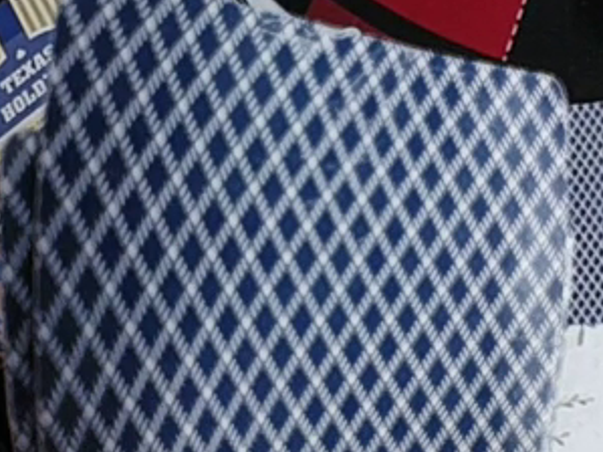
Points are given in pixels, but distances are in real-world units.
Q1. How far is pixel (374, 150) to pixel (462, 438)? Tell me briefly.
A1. I'd say 3.3 cm.

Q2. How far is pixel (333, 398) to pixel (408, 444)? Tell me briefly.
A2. I'd say 1.1 cm.

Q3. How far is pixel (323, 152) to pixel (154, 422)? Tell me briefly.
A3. I'd say 2.8 cm.

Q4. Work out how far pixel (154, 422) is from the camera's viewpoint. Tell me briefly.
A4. It's about 5.7 cm away.

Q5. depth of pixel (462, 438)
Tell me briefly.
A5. About 7.1 cm.

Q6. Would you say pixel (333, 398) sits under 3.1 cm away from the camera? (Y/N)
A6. N

